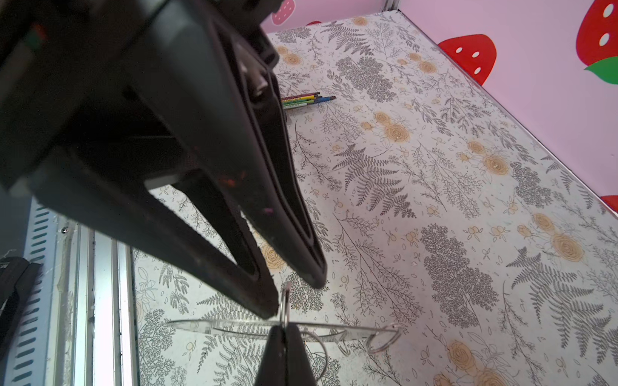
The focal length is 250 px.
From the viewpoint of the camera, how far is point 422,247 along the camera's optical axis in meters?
0.379

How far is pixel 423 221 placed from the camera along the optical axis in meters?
0.400

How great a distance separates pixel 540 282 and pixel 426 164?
213mm

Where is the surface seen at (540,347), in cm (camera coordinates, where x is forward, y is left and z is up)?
(33.1, -27.6, -17.4)

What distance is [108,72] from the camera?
0.175ft

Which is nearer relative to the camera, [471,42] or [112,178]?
[112,178]

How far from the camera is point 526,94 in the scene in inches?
21.25

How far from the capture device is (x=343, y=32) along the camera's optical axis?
2.119 ft

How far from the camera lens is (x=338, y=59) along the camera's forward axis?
0.587 metres

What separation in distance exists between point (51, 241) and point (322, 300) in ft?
1.245

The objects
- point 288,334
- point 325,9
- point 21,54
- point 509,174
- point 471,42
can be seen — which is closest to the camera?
point 21,54

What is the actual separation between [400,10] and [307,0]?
0.274 m

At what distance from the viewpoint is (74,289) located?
0.964 ft

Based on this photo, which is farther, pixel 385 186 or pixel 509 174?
pixel 509 174

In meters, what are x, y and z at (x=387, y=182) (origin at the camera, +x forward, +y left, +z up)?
(0.430, -0.126, 0.016)

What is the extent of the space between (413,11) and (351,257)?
68.0cm

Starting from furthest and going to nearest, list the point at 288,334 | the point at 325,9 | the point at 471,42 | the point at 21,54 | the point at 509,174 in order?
the point at 325,9 → the point at 471,42 → the point at 509,174 → the point at 288,334 → the point at 21,54

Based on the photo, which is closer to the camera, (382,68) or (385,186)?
(385,186)

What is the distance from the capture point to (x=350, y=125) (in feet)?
1.600

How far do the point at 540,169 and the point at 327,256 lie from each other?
0.409 m

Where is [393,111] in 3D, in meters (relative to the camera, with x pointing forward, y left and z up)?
(0.518, -0.162, 0.149)

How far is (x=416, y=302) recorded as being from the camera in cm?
33.9

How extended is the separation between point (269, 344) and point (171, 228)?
0.154 feet
